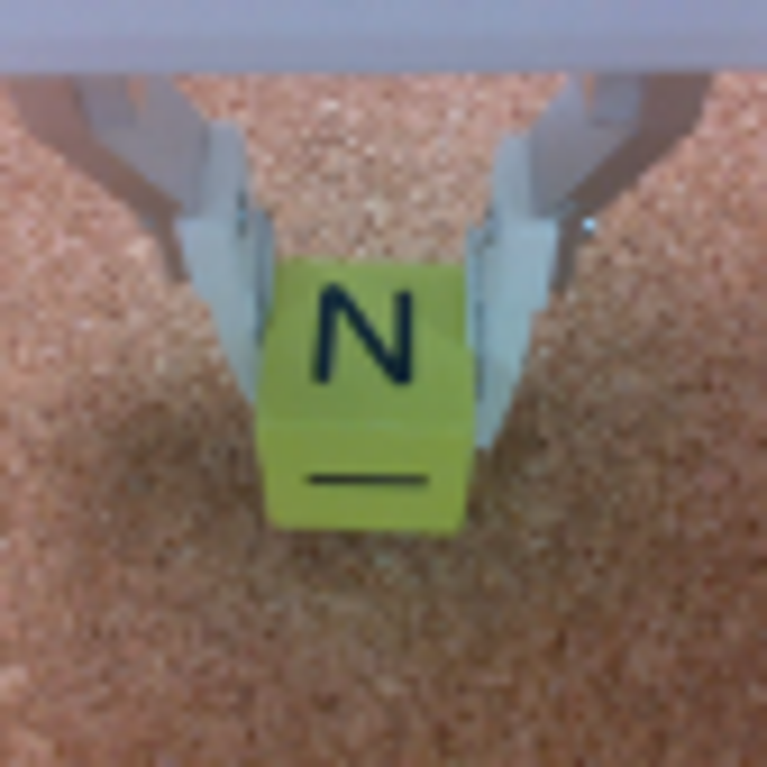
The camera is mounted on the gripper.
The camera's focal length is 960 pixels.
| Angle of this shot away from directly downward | 33 deg |
